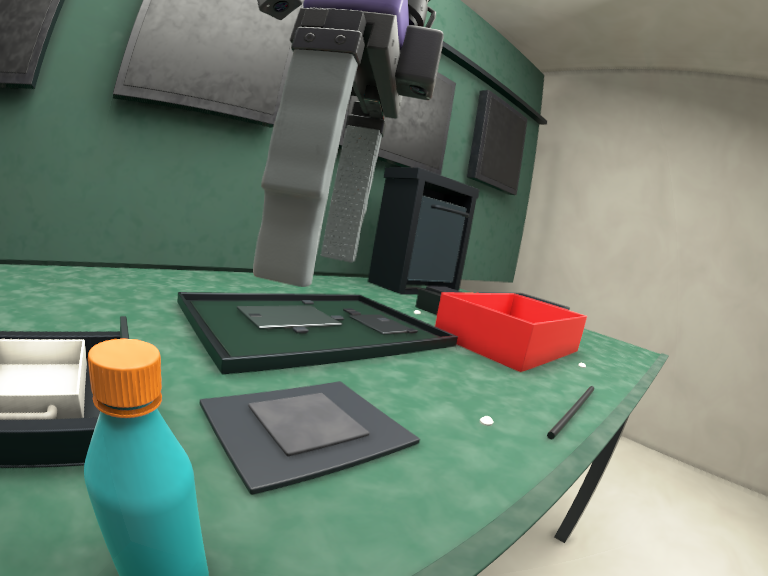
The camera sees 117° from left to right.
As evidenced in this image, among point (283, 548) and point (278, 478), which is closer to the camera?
point (283, 548)

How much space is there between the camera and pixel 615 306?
7.122 ft

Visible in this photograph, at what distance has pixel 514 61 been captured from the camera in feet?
6.423

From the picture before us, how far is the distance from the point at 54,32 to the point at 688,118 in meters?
3.178

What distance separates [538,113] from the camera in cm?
213.6

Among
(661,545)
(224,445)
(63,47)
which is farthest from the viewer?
(661,545)

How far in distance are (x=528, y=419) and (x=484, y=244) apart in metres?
1.753

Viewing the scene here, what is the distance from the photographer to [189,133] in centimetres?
101.1

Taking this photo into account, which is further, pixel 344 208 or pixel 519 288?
pixel 519 288

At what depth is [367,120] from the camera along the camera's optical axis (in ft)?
0.832

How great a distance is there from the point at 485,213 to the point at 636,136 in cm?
128.5

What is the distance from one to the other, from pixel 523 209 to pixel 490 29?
1184 mm

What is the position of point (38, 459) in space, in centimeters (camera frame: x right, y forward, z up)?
(-28.8, 19.4, -14.3)

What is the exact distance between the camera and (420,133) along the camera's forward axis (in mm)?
1513

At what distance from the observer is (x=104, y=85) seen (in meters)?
0.784

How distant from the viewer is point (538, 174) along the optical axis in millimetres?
2611

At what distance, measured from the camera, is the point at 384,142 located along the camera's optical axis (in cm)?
140.7

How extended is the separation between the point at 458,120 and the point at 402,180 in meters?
0.739

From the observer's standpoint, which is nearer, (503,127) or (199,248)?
(199,248)

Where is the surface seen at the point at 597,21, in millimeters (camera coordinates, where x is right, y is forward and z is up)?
(1278, 1586, 1595)

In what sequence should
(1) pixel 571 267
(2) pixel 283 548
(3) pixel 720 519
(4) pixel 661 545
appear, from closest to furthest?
1. (2) pixel 283 548
2. (4) pixel 661 545
3. (3) pixel 720 519
4. (1) pixel 571 267

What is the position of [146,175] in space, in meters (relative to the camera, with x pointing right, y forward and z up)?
(-0.732, 0.959, 0.347)

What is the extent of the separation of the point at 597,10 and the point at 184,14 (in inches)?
82.19
